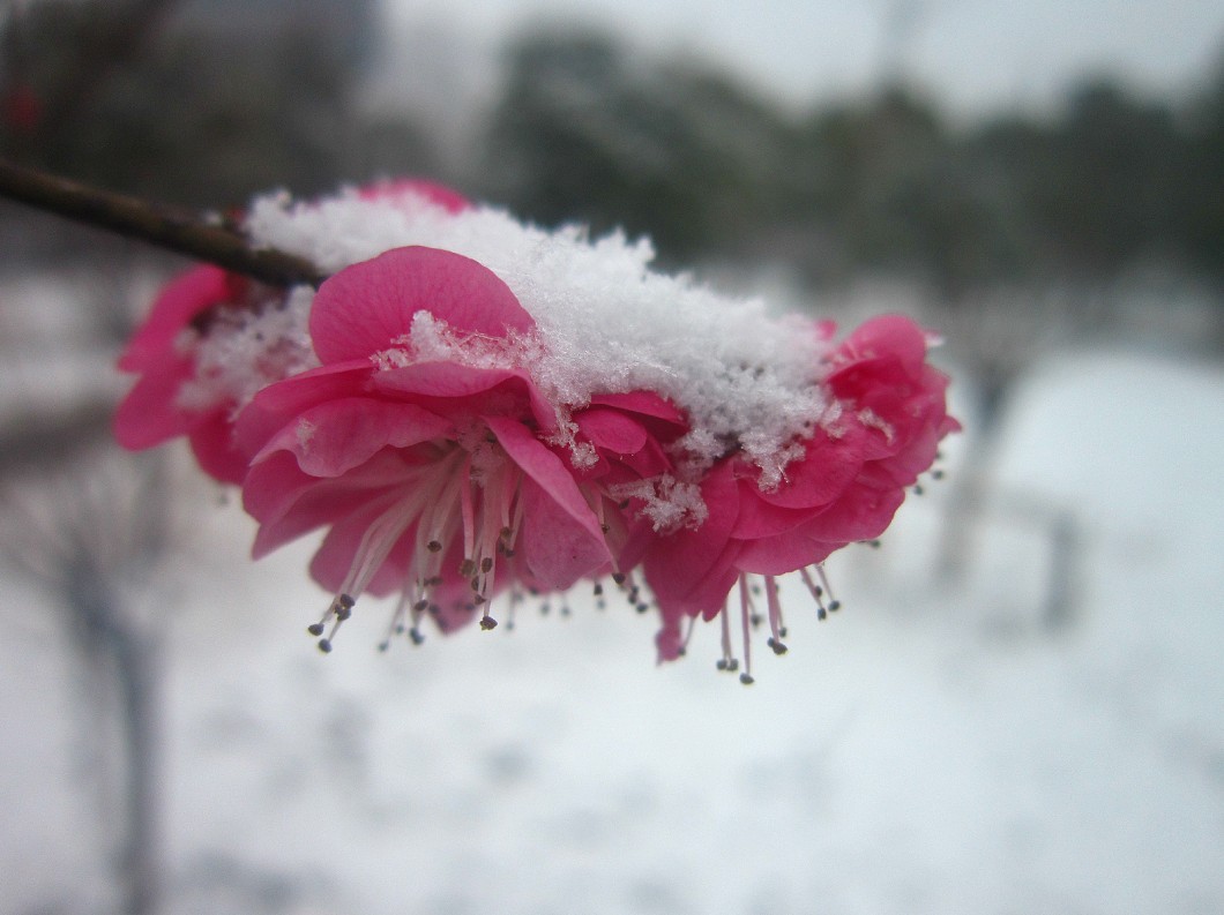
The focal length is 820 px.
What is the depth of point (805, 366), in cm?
5.9
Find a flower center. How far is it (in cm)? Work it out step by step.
Position in the image: (440, 539)
Opposite edges: (327, 651), (506, 455)
Apparent span = sqrt((506 - 327)^2 + (651 - 455)^2) = 265 px
Physical span: about 2.0 cm
Distance from the camera = focal length * physical span / apparent span = 820 * 2.0 / 265 = 6.2 cm
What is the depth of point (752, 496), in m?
0.054
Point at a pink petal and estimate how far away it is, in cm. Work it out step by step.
Position in the image: (405, 293)
Opposite edges: (312, 313), (508, 289)
Apparent span = sqrt((508 - 312)^2 + (313 - 289)^2) = 197 px
Physical span: about 1.2 cm
Distance from the camera = focal length * physical span / apparent span = 820 * 1.2 / 197 = 5.0 cm
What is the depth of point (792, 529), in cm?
5.3
